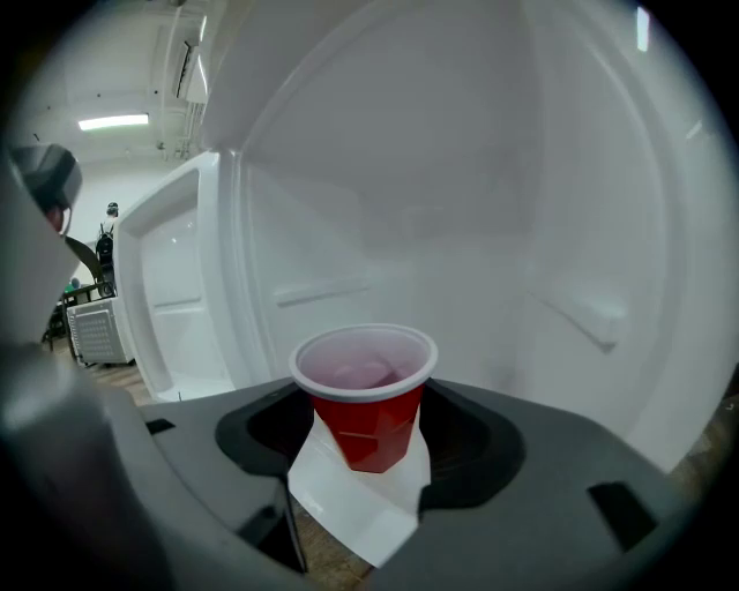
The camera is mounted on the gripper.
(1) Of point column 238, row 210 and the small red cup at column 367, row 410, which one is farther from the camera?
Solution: Point column 238, row 210.
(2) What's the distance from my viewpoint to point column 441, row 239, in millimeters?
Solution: 182mm.
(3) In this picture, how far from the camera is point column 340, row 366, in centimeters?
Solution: 9.6cm.
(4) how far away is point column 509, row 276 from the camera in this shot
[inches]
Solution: 5.8in.
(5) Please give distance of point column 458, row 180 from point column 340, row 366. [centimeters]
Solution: 20.4cm.
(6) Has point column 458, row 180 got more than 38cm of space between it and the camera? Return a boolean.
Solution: False
